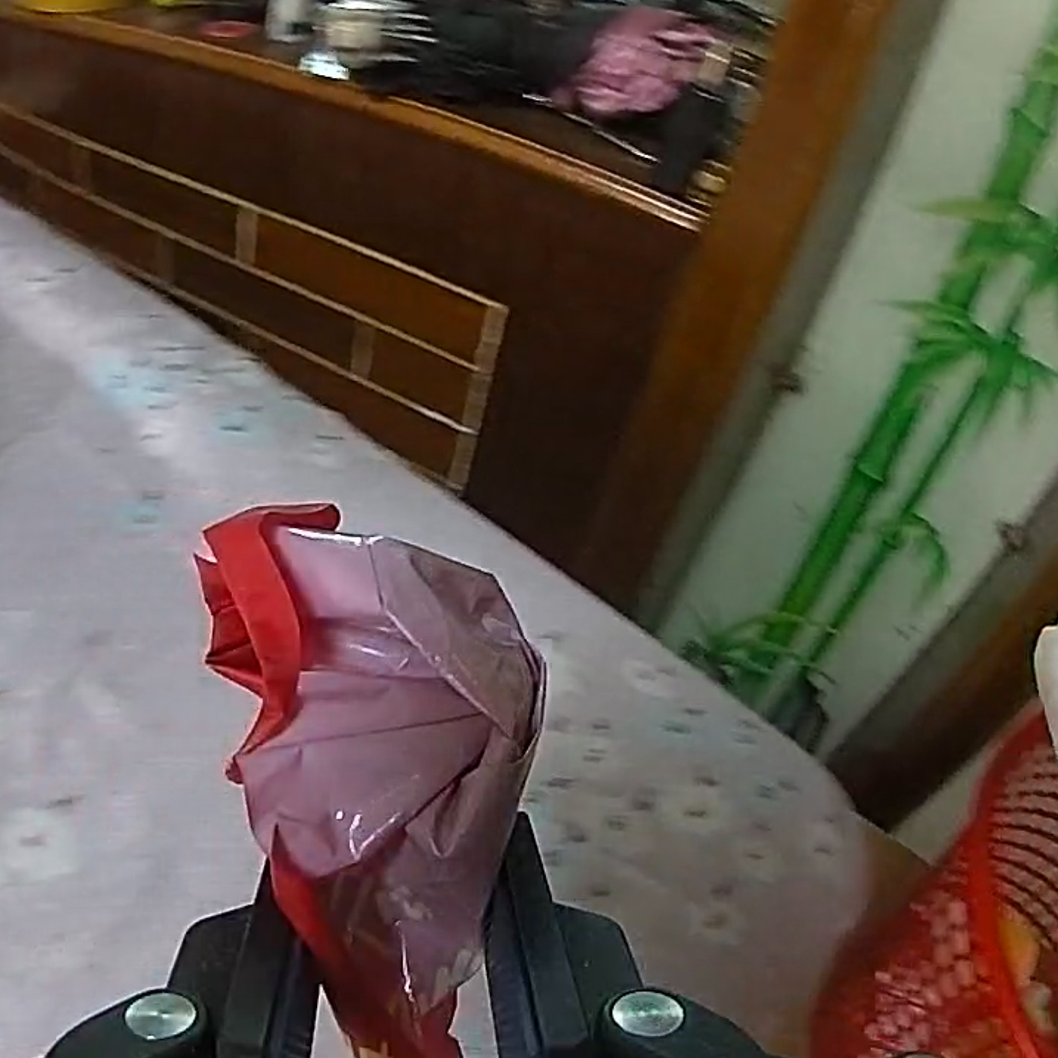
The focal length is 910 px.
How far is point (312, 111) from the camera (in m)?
0.516
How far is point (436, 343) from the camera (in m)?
0.593
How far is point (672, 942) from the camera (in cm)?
26.7
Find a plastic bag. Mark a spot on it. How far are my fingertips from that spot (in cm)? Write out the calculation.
Where the fingertips would meet: at (401, 843), depth ≈ 13.1 cm
Plastic bag: at (381, 766), depth ≈ 9.8 cm
Forward = object depth - fingertip depth = 9.8 - 13.1 = -3.3 cm
Right of the fingertips ≈ -0.2 cm
Down from the fingertips ≈ -1.7 cm
Total distance = √(forward² + right² + down²) = √((-3.3)² + (-0.2)² + (-1.7)²) = 3.7 cm
